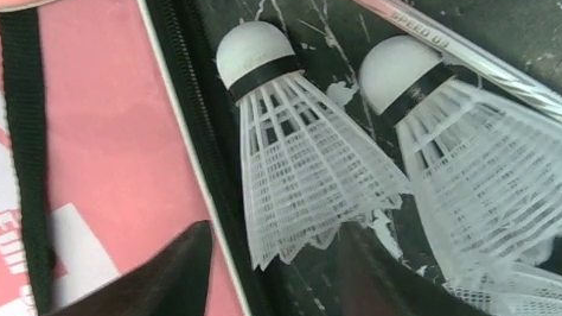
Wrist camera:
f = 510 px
pink racket shaft position in the image	(487,67)
